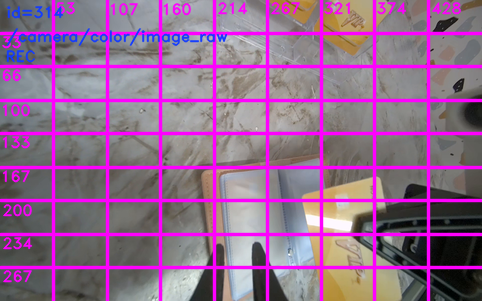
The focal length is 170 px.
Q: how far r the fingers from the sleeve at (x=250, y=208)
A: The fingertips are 5.4cm from the sleeve at (x=250, y=208).
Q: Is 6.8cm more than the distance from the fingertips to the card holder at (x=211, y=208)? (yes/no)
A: yes
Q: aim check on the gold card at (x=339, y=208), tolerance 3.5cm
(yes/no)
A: no
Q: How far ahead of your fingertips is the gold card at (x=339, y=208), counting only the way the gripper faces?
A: Roughly 2.7cm ahead of the tips.
